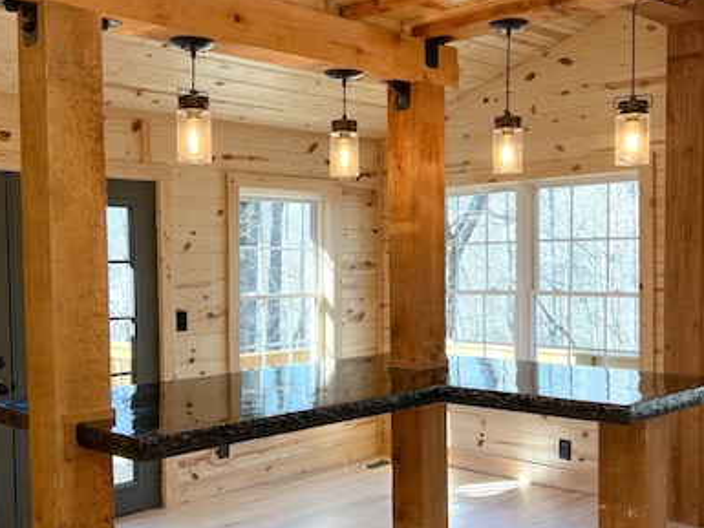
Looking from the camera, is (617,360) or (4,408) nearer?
(4,408)

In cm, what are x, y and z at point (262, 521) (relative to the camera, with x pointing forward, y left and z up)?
(474, 50, -143)

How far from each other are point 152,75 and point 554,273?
8.73 feet

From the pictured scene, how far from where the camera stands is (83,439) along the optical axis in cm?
207

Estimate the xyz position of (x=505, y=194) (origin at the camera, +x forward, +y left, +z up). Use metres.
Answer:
(5.68, -1.00, 0.45)

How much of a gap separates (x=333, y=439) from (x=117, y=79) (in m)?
2.86

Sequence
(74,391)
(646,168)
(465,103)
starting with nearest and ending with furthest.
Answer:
(74,391) → (646,168) → (465,103)

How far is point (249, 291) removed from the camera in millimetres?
5604

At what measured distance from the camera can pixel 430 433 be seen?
9.97 ft

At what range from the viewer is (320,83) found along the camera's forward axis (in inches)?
196

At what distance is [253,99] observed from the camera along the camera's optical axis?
501cm

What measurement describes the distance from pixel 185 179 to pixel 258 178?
51 centimetres

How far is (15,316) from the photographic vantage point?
4.34 m

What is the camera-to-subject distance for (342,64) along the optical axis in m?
2.86

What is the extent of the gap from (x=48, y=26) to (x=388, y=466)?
4.39 metres

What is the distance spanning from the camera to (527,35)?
16.8 feet

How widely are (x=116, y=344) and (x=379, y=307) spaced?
2.11 metres

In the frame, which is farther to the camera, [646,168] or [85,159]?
[646,168]

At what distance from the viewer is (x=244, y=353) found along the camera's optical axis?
5.53 m

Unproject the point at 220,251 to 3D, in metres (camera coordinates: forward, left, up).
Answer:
(5.32, 0.80, 0.08)

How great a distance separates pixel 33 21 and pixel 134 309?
296cm

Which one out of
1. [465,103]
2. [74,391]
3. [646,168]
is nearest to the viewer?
[74,391]

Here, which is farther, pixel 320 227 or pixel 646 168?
pixel 320 227
